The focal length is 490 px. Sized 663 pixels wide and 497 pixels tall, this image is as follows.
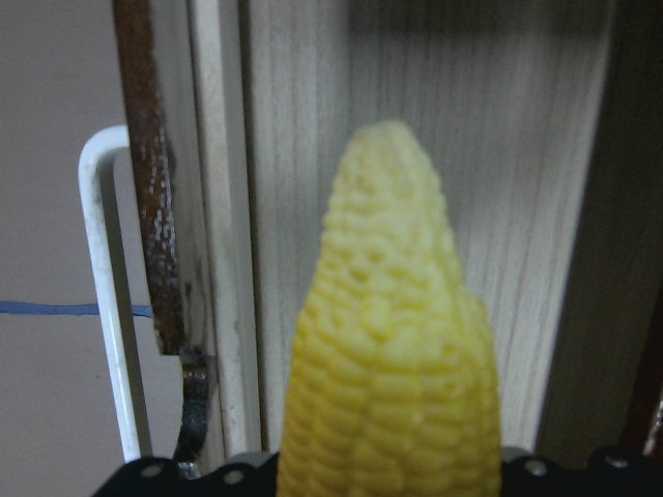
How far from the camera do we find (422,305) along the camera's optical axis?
0.329 feet

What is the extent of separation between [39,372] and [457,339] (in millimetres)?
391

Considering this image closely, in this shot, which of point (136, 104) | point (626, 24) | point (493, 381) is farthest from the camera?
point (626, 24)

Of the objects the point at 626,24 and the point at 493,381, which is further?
the point at 626,24

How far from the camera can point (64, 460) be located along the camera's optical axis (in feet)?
1.324

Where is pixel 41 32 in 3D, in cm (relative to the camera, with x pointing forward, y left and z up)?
(29.1, 18.0, 13.0)

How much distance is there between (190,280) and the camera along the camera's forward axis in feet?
0.350

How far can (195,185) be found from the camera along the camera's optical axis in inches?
4.20

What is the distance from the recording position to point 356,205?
0.346 ft

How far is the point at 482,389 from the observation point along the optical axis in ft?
0.341

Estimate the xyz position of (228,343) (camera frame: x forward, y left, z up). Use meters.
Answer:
(0.127, 0.029, -0.025)

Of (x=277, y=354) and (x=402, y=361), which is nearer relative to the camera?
(x=402, y=361)

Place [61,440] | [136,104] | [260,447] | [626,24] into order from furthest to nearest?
[61,440] > [260,447] > [626,24] > [136,104]

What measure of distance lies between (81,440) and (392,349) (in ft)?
1.313

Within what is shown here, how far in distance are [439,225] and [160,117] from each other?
0.062 metres

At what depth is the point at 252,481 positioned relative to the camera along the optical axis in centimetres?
11.0

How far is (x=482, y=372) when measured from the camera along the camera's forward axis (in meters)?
0.105

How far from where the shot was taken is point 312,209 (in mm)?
146

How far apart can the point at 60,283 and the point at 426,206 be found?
0.332 m

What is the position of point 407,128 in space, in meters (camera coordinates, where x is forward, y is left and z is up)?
(0.130, -0.018, 0.032)

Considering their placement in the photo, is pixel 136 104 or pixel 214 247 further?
pixel 214 247

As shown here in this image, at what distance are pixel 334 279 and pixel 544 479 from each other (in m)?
0.065

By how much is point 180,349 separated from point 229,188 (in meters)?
0.039
